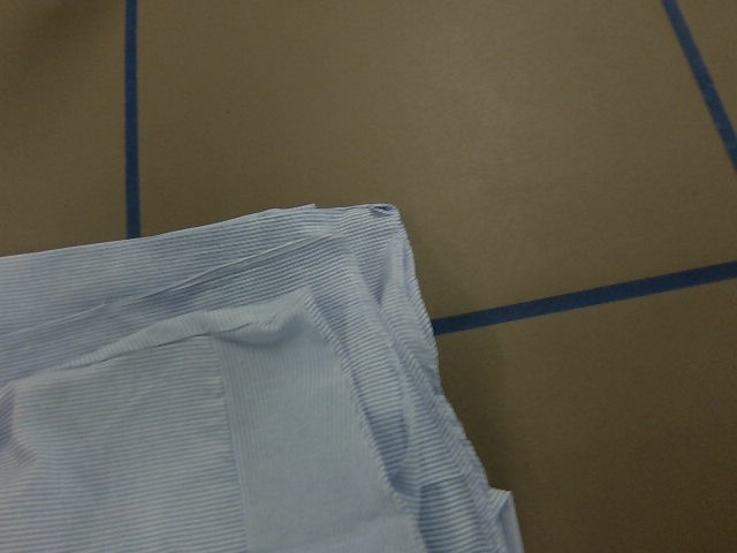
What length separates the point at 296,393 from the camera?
0.302 meters

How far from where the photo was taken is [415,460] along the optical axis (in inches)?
11.44

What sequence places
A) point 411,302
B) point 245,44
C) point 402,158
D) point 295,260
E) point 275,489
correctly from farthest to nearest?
point 245,44
point 402,158
point 295,260
point 411,302
point 275,489

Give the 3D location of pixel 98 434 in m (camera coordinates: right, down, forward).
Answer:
(-0.156, 0.092, 0.306)

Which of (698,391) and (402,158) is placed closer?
(698,391)

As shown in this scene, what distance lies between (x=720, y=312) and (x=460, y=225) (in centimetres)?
15.7

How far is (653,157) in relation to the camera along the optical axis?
0.341 metres

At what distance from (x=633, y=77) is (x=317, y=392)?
0.296 metres

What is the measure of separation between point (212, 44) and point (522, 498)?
15.03 inches

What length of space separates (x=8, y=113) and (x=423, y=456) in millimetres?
401

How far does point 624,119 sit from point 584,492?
236mm

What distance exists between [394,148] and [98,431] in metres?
0.254

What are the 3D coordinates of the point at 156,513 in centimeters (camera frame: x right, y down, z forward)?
(-11.8, 13.1, 29.3)

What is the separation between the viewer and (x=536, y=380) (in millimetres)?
303

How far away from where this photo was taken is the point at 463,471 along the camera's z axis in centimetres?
28.7

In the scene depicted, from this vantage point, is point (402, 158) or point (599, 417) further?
point (402, 158)

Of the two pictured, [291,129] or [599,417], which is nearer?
[599,417]

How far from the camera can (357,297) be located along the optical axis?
0.321m

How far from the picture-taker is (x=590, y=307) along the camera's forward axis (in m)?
0.314

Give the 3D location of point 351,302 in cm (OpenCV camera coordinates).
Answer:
(-1.1, 1.7, 32.0)

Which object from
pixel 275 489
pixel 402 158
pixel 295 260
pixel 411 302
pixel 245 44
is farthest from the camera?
pixel 245 44

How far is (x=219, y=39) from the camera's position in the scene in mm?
411

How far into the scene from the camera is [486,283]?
325mm
